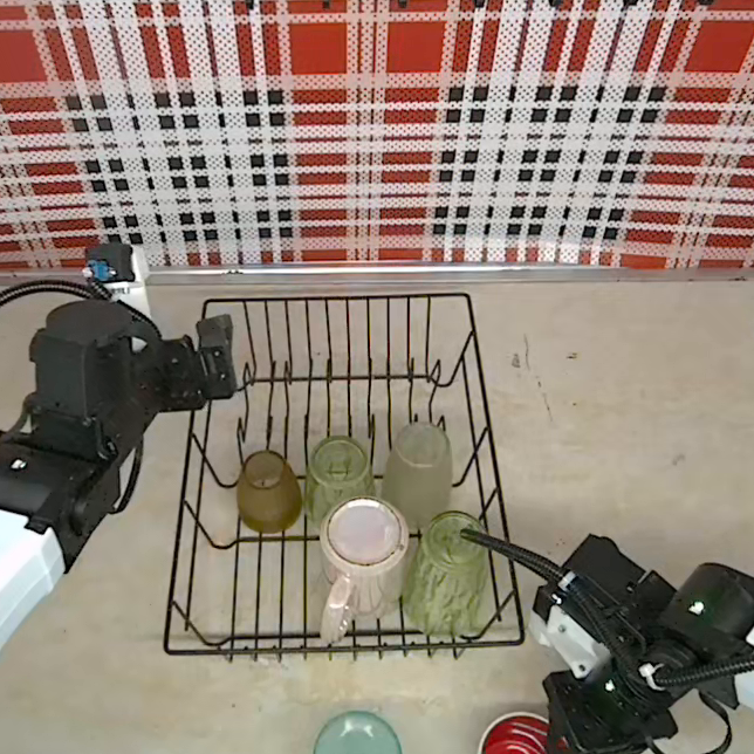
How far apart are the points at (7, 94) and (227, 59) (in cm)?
27.5
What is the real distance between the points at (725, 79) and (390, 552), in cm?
71.3
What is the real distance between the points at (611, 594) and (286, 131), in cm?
71.9
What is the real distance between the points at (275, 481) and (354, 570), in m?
0.136
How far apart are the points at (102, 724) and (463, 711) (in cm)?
35.9
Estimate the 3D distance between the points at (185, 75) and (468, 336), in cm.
46.6
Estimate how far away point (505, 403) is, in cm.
109.4
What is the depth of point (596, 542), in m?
0.660
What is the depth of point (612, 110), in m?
1.089
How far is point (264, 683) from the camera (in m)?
0.869
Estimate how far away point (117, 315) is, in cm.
59.4
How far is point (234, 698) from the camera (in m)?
0.857
